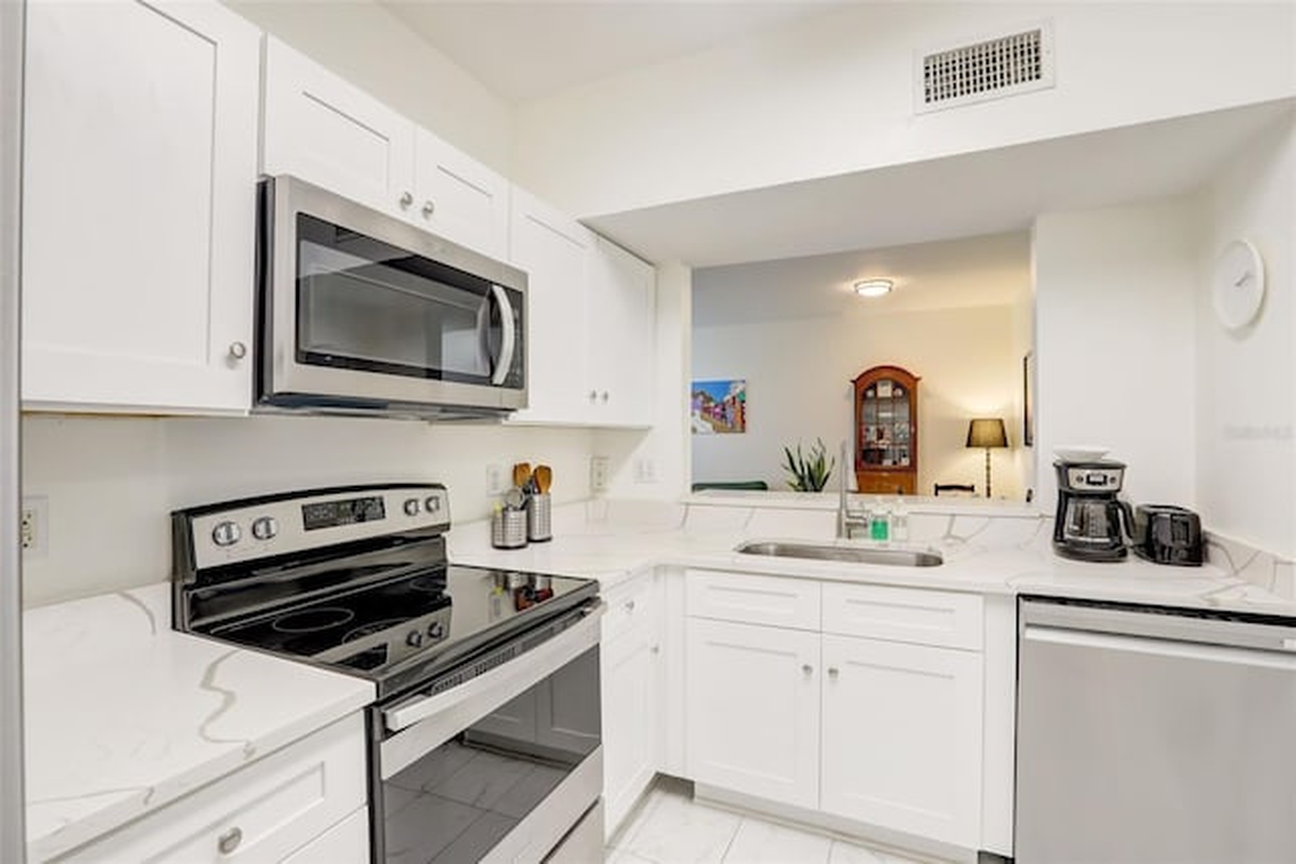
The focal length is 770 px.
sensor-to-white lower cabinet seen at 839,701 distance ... 222 cm
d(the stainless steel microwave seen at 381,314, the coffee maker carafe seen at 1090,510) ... 205 cm
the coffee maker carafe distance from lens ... 229 cm
